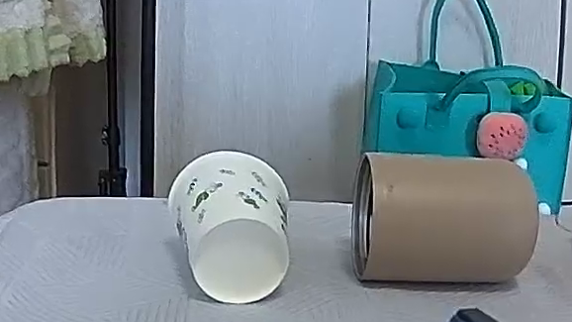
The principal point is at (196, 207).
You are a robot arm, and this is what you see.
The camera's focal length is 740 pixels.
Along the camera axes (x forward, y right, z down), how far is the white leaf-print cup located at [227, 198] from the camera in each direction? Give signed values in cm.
(39.3, 1.5, 3.0)

